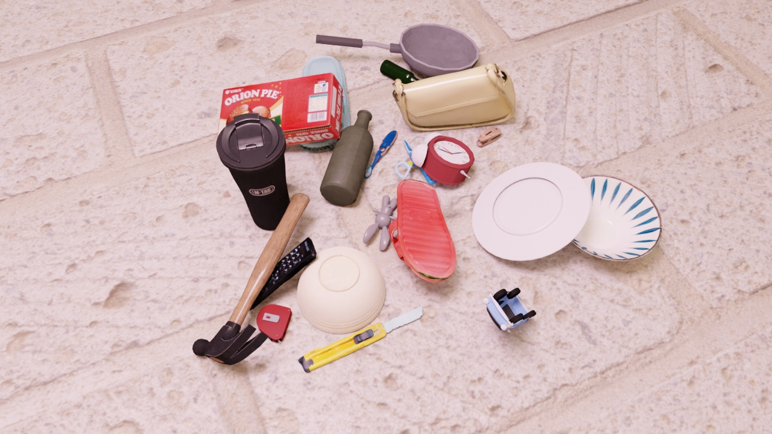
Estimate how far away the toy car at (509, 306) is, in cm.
85.5
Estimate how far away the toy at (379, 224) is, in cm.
100.2
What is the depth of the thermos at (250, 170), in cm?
93.3
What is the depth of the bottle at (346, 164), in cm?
105.9
